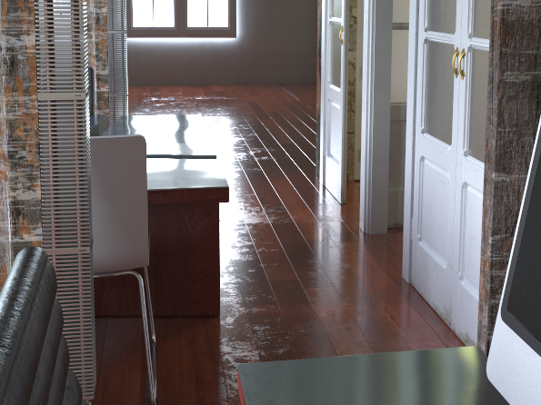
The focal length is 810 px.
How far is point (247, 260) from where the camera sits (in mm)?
4149

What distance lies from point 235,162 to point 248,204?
131 centimetres

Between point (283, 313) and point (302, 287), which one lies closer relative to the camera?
point (283, 313)

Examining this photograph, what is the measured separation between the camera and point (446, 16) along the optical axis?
125 inches

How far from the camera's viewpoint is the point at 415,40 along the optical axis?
11.5 ft

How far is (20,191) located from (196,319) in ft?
4.94

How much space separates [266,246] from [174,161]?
1.19 meters

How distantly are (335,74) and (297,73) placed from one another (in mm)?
6702

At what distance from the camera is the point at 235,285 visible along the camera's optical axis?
12.5 ft

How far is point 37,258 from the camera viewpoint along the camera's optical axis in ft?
3.31

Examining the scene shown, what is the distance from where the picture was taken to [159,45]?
37.6ft

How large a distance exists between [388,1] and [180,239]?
1.81 meters

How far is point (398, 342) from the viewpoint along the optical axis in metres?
3.20

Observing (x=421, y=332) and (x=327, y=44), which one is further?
(x=327, y=44)

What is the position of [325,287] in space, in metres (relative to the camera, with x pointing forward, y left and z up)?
(3.77, -0.25, -0.39)

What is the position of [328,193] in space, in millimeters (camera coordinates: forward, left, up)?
(5451, -393, 59)

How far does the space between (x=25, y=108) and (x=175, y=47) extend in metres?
9.73

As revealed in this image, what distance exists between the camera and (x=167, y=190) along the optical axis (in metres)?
2.85

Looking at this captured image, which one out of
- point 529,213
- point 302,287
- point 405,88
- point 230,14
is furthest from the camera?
point 230,14

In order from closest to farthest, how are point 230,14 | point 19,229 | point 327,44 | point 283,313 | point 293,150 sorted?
point 19,229
point 283,313
point 327,44
point 293,150
point 230,14

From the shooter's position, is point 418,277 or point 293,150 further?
point 293,150

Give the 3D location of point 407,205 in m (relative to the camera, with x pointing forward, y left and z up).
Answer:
(3.75, -0.64, -0.01)

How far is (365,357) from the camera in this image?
1398 millimetres
